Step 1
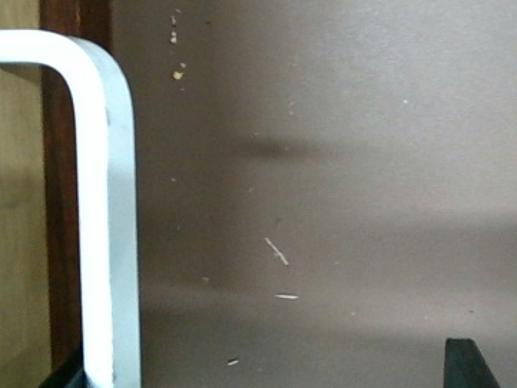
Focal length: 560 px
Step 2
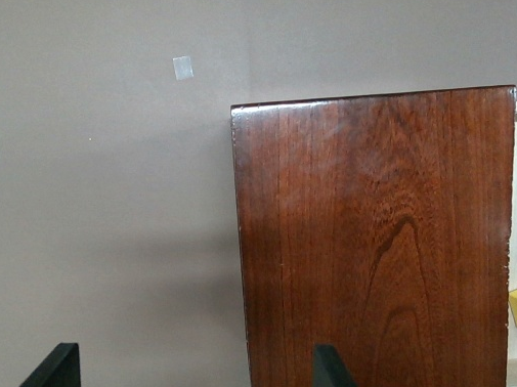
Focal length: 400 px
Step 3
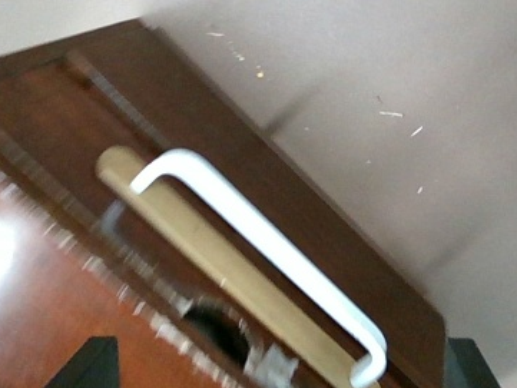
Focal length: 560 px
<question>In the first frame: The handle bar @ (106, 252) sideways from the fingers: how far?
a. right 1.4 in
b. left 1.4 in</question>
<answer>b</answer>
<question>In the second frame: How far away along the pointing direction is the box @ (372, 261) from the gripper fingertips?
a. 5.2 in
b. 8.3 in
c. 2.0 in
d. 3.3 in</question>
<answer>b</answer>
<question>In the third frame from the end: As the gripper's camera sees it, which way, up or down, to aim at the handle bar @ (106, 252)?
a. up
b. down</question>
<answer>a</answer>
